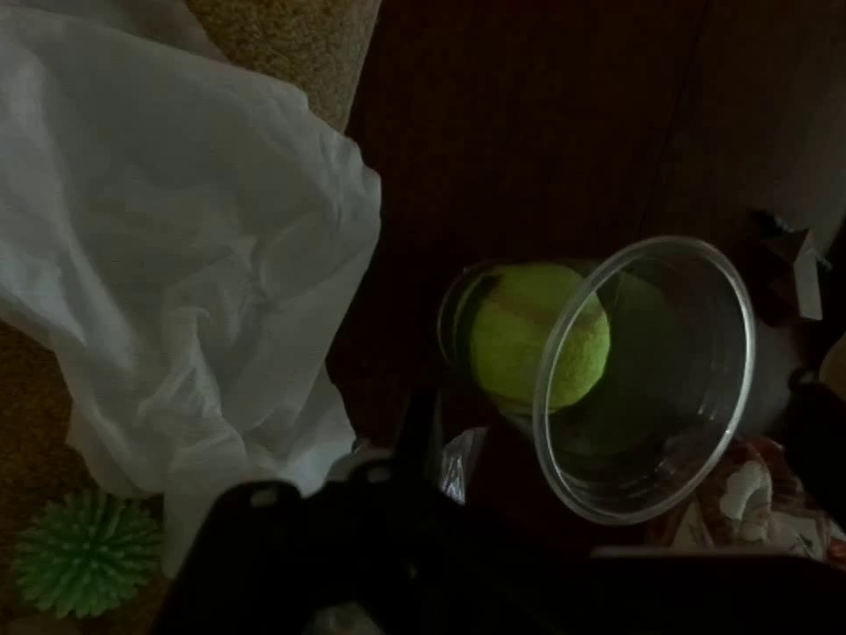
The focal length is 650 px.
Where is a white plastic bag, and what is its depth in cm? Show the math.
Pixel: (152, 201)
Edges: (32, 335), (319, 120)
Span in the image = √((319 - 32)² + (335 - 120)²) = 359 px
Real span ≈ 9.8 cm
Distance = focal length · real span / span in the image = 650 · 9.8 / 359 = 17.7 cm
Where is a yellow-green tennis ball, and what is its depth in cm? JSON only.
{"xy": [521, 307], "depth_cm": 23.6}
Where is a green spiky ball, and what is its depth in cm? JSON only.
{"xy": [86, 556], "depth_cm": 19.7}
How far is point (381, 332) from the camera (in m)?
0.269
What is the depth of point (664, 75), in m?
0.320
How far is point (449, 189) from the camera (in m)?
0.272
